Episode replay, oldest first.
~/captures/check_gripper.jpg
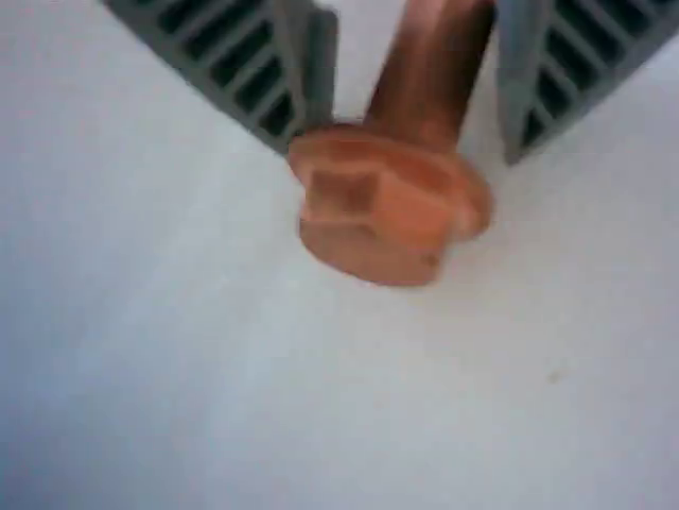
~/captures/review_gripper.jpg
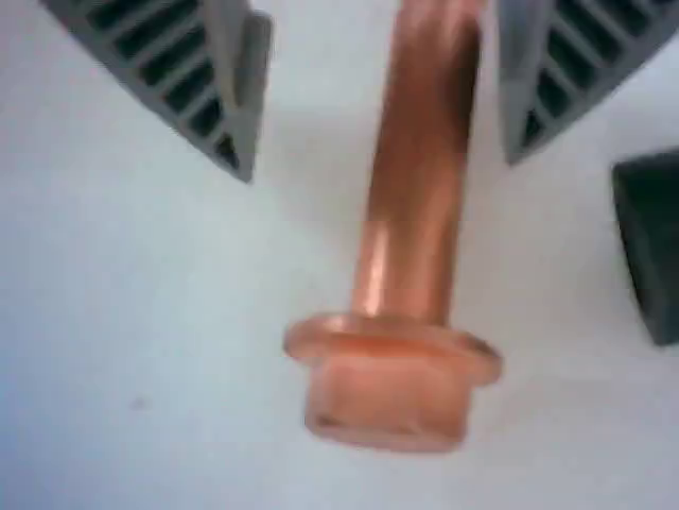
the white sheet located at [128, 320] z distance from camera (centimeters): 13.7
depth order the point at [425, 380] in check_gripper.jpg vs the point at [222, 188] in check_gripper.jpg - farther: point at [425, 380] in check_gripper.jpg
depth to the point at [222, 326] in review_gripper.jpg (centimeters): 14.0
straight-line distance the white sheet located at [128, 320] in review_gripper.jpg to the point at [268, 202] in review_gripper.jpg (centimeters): 5.2
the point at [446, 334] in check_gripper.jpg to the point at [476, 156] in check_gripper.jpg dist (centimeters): 5.4
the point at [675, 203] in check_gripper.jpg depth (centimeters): 14.3
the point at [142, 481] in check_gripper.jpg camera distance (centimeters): 14.3
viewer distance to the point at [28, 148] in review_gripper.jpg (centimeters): 12.5
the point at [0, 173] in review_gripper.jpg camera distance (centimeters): 12.6
